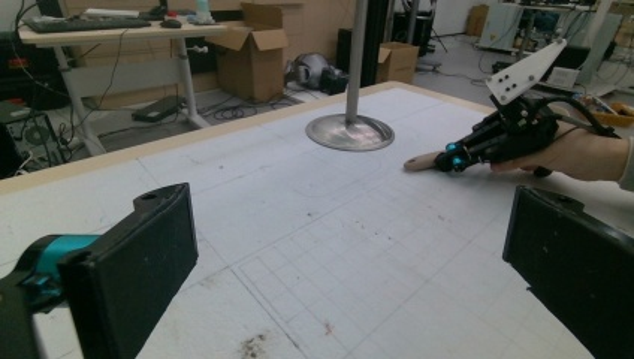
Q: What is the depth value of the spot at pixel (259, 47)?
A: roughly 2.20 meters
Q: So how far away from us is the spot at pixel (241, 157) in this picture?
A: roughly 0.46 meters
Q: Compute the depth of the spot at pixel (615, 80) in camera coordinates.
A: roughly 3.23 meters
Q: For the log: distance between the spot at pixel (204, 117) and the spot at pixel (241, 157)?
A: roughly 1.89 meters
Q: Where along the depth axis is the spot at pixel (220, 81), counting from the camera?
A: roughly 2.65 meters
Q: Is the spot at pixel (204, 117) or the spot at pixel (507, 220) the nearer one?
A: the spot at pixel (507, 220)
